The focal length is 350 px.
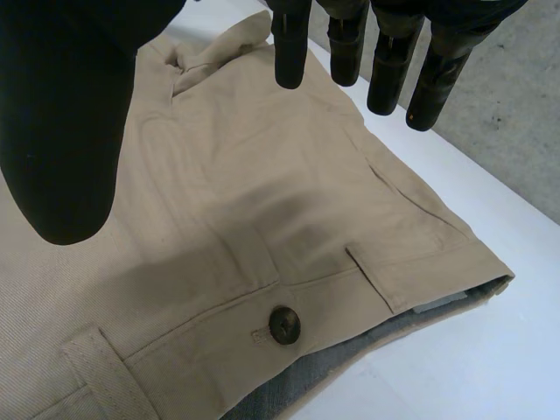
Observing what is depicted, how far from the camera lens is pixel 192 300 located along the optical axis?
16.0 centimetres

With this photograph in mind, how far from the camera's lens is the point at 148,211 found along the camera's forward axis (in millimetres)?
191

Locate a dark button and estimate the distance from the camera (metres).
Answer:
(284,324), 0.171 metres

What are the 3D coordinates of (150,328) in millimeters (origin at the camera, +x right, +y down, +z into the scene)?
(-53, 50, 143)

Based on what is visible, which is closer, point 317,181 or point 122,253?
point 122,253

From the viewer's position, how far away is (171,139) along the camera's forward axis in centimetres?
24.8

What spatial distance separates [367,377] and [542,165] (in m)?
0.561

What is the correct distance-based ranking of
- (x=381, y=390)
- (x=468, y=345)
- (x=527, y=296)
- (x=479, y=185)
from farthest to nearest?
(x=479, y=185) → (x=527, y=296) → (x=468, y=345) → (x=381, y=390)

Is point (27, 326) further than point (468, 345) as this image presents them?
No

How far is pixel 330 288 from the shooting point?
20.5 centimetres

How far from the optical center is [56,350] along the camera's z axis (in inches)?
4.91

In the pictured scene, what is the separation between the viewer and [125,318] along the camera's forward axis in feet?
0.465

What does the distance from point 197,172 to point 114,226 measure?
0.245 feet

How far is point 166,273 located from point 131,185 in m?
0.065

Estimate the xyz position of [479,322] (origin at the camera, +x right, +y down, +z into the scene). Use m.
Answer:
(0.160, 0.091, 0.270)

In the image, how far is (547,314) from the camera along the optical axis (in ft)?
1.088

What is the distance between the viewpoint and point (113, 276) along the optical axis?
0.153m
